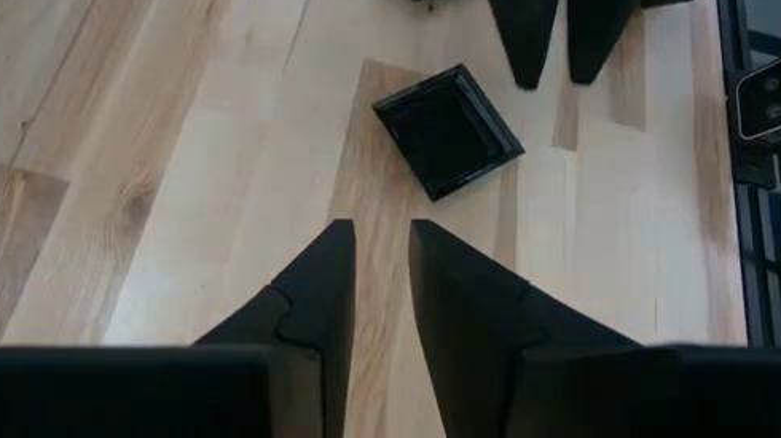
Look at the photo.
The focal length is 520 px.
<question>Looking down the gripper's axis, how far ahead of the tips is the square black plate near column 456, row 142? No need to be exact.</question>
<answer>~177 mm.</answer>
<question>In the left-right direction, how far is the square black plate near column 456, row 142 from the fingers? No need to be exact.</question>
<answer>55 mm to the right.</answer>
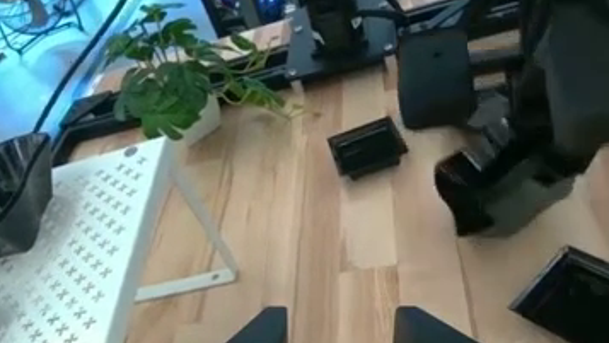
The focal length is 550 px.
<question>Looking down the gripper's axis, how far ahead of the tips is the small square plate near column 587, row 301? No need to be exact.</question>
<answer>~201 mm.</answer>
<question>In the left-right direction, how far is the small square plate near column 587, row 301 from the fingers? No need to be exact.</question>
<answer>165 mm to the right.</answer>
